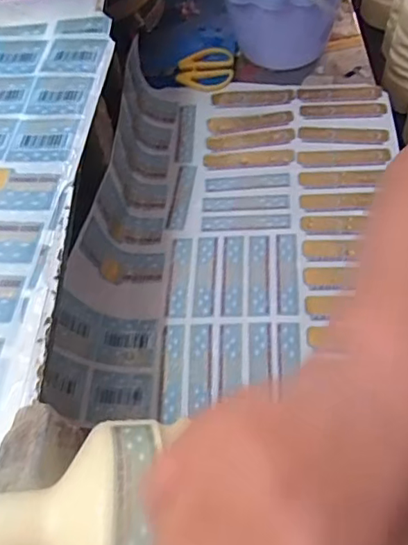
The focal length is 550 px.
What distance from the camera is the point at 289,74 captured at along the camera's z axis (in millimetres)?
631

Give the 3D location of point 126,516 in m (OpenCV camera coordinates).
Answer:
(-0.031, 0.101, 0.229)

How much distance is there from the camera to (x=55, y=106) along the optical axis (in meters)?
0.436

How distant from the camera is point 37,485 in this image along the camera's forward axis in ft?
0.862

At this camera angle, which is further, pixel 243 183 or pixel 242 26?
pixel 242 26

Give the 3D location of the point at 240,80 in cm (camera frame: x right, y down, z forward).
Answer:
(4.3, -21.5, 61.7)

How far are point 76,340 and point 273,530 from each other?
31.3cm

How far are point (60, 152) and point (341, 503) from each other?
1.078 ft

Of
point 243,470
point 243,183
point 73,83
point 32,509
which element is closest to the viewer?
point 243,470

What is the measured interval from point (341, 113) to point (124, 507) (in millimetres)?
479

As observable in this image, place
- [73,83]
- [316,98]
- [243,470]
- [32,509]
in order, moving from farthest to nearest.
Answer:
[316,98] > [73,83] > [32,509] > [243,470]

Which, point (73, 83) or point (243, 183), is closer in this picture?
point (73, 83)

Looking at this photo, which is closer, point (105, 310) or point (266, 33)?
point (105, 310)

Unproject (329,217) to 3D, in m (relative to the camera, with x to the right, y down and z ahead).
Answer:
(0.119, -0.051, 0.507)

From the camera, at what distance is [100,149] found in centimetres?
45.8

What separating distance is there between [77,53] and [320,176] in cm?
24.7

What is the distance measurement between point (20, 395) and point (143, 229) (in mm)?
246

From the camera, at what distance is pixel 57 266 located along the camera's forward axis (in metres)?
0.358

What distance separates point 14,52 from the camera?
48.0cm

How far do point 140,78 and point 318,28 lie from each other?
0.198m

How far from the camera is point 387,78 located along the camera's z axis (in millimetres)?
917

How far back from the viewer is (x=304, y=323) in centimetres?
44.9

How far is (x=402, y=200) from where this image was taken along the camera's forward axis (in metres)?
0.296
